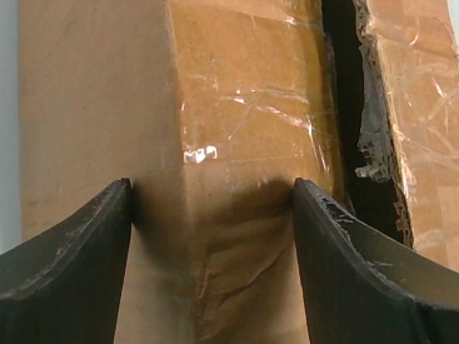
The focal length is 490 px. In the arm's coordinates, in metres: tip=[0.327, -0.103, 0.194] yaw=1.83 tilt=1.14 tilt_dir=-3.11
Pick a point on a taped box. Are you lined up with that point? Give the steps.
Taped box: pixel (113, 43)
Where the gripper would land if it went straight down: (209, 179)
Offset right in the picture ≈ -0.027 m
Offset up in the picture ≈ 0.046 m
Picture right, in the arm's axes = (cos(yaw), sin(yaw)) = (cos(1.83), sin(1.83)) = (-0.256, 0.967)
Picture up, in the arm's axes = (-sin(yaw), cos(yaw)) = (-0.967, -0.256)
Move = offset right * picture right + offset up * picture up = -0.027 * (-0.256, 0.967) + 0.046 * (-0.967, -0.256) = (-0.038, -0.038) m
Goal = tip + move = (0.327, -0.103) + (-0.038, -0.038) = (0.289, -0.141) m
Distance to move = sqrt((-0.038)^2 + (-0.038)^2) = 0.054 m
Lined up (within 0.02 m)? 0.054 >= 0.02, so no
